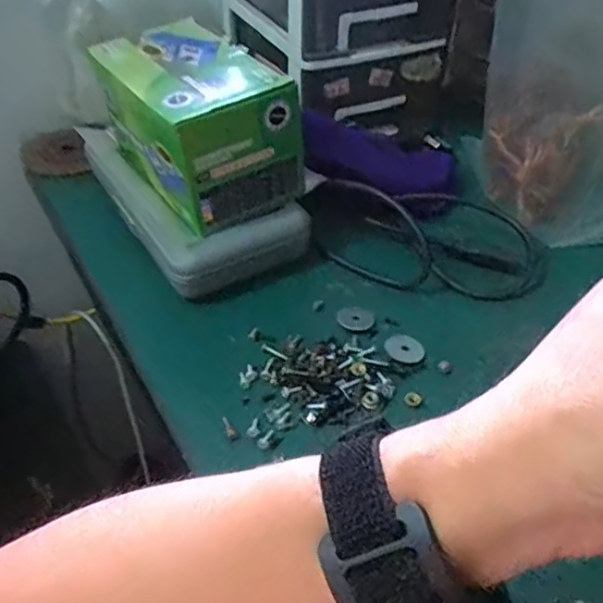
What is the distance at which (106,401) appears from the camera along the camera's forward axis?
110.2cm

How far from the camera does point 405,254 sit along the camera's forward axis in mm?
542

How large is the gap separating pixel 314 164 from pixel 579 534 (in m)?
0.435

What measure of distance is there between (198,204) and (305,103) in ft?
0.707

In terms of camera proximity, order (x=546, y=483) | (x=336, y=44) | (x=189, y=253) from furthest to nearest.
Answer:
(x=336, y=44) → (x=189, y=253) → (x=546, y=483)

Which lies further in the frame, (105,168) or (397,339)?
(105,168)

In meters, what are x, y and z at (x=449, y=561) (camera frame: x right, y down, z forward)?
(0.041, 0.073, 0.171)

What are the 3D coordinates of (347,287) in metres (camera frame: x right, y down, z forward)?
(0.039, -0.012, 0.516)

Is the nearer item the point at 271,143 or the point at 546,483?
the point at 546,483

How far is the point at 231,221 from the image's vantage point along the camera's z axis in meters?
0.490

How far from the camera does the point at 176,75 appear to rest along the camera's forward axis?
0.480 meters

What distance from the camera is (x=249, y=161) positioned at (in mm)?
467

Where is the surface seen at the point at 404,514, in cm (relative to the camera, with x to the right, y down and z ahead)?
(2.9, 6.1, 17.5)

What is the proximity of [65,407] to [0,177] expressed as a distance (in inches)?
17.47

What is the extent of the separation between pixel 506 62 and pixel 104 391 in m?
0.830

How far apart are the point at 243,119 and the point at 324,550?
0.335 m

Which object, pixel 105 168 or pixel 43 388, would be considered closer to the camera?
pixel 105 168

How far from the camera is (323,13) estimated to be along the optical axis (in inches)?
22.81

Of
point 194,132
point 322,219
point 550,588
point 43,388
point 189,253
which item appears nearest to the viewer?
point 550,588

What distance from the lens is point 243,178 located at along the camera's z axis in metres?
0.473

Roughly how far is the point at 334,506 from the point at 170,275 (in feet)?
1.074

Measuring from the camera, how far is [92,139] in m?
0.592

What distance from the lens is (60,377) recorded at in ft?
3.189
